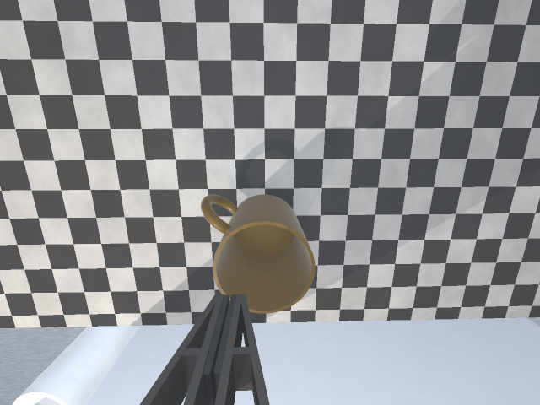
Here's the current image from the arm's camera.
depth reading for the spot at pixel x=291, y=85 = 0.263 m
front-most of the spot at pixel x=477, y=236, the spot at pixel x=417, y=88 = The spot at pixel x=417, y=88
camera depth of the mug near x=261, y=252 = 0.308 m
